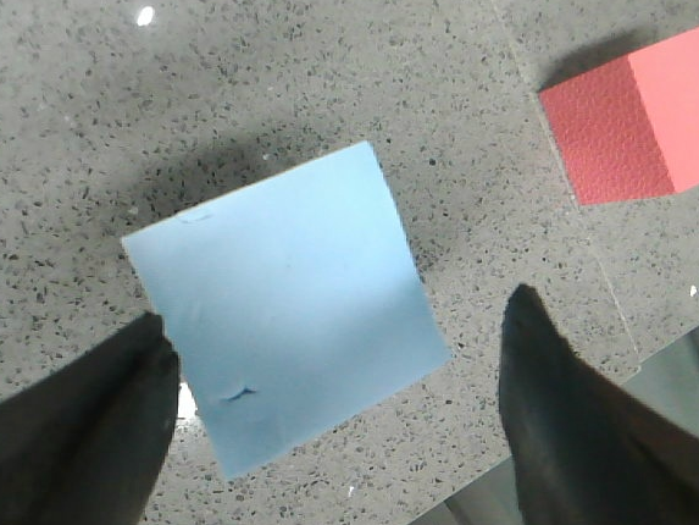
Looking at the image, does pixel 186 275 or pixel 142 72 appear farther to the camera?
pixel 142 72

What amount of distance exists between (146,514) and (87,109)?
16.0 centimetres

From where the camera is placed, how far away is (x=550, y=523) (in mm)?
89

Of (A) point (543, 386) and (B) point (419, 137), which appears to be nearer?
(A) point (543, 386)

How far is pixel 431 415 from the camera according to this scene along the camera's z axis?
0.28m

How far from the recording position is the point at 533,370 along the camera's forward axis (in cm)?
10.1

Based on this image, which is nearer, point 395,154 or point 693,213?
point 395,154

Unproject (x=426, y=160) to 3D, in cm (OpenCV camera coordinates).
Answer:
(3.6, -4.7, 27.4)

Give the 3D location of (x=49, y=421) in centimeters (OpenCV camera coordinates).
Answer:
(-3.7, 1.9, 7.5)

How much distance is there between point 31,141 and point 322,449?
0.17 metres

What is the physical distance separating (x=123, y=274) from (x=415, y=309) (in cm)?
14.0

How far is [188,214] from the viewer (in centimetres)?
13.0

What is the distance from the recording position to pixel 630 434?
0.08 meters

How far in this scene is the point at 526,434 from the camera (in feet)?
0.33

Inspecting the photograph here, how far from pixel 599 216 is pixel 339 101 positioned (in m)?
0.14

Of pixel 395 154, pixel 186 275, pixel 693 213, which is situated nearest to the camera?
pixel 186 275

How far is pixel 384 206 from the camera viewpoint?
14.3cm

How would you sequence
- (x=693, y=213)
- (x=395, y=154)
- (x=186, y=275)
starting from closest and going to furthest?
(x=186, y=275) → (x=395, y=154) → (x=693, y=213)

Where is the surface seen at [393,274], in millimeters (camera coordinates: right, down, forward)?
(11, 3, 144)

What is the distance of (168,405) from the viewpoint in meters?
0.11

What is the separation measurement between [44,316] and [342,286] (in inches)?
5.74

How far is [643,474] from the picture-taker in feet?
0.23
